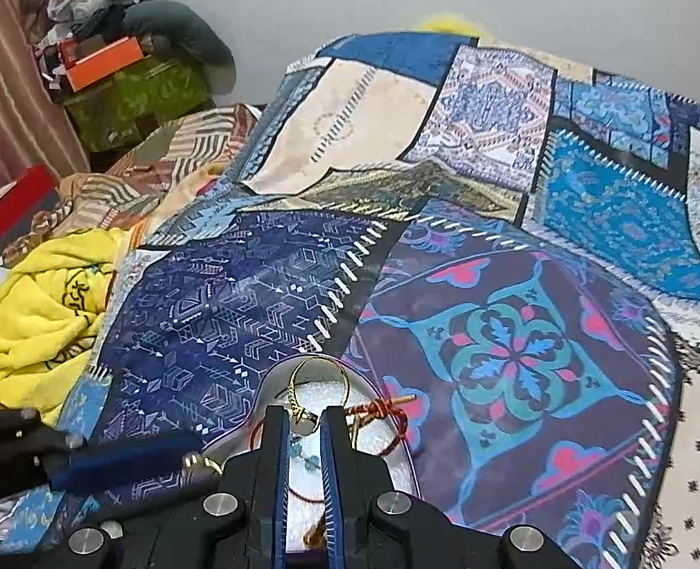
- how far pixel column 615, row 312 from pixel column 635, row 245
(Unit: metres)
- Roughly 0.230 m
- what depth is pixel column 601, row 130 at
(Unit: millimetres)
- Roughly 513 mm
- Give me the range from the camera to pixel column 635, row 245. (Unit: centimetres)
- Roughly 39.9 cm
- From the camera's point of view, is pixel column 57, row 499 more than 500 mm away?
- Nope
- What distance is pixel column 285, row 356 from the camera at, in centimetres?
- Roughly 24.9 cm
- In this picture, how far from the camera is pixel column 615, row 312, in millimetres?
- Roughly 235 mm
